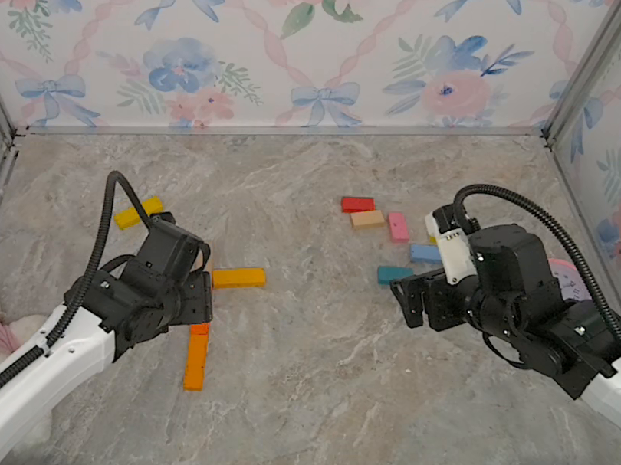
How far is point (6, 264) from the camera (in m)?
1.029
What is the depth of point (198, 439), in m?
0.836
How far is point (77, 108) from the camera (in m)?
1.219
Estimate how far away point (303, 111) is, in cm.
122.5
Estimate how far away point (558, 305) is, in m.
0.579
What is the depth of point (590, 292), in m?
0.512
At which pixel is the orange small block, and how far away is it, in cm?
(195, 368), 89.6 cm
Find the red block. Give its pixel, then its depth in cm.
(349, 204), 110.9 cm
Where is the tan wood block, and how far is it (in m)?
(362, 219), 1.071 m
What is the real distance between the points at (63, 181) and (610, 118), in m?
1.065
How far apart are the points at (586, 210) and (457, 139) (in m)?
0.287
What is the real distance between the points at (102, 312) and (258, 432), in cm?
40.5
